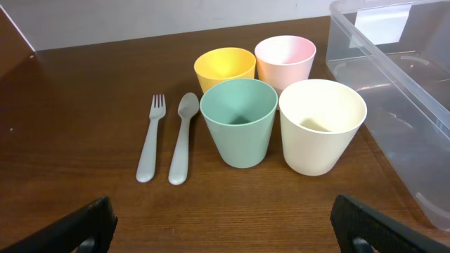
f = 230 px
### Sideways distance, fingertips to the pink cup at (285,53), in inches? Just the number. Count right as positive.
3.3

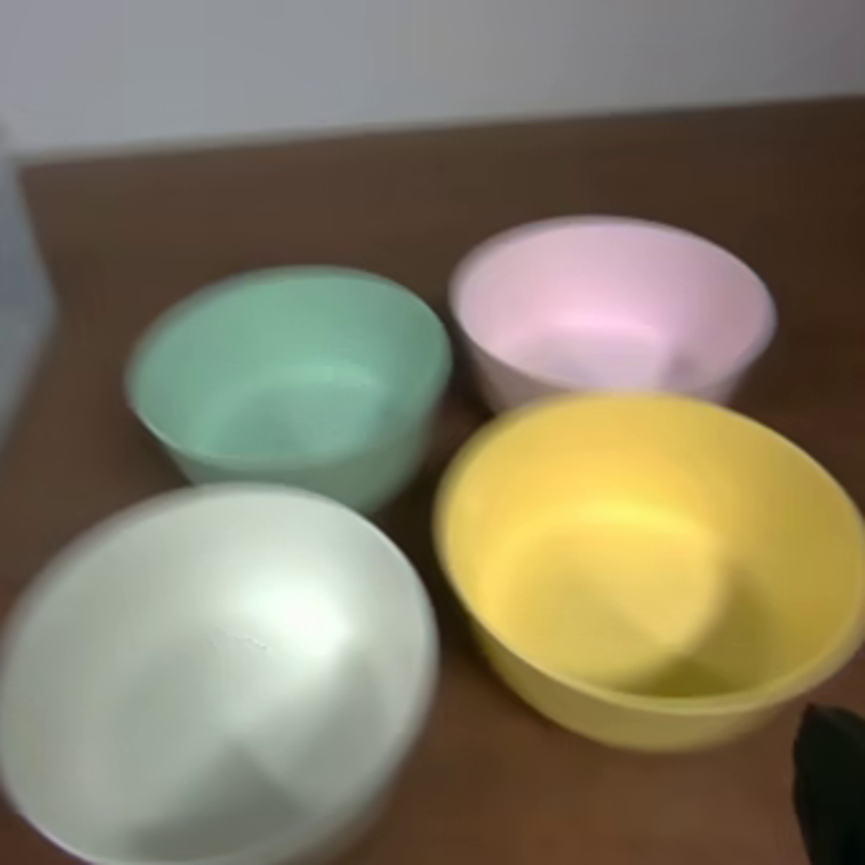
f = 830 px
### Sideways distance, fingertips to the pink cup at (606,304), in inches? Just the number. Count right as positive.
4.4

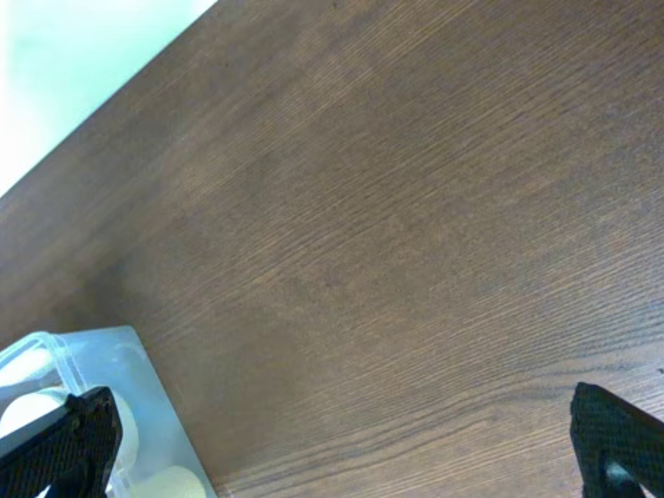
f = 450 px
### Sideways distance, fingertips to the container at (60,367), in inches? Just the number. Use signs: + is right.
-8.6

